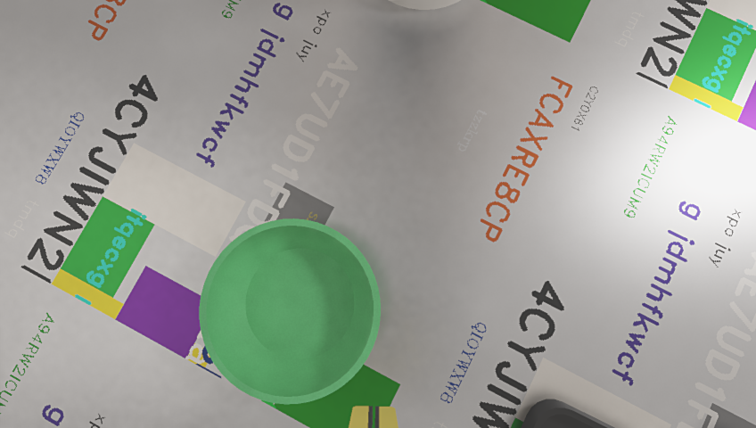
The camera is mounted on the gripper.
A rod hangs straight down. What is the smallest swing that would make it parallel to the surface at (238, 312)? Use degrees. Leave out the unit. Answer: 42
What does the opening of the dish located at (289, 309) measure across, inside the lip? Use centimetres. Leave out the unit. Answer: 8.8
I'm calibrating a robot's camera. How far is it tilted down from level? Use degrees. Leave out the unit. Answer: 85
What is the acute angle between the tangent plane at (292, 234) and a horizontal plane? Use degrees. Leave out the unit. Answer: 62
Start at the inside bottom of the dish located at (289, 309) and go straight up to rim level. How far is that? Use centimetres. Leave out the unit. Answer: 2.4
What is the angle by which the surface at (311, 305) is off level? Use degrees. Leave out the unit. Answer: 0
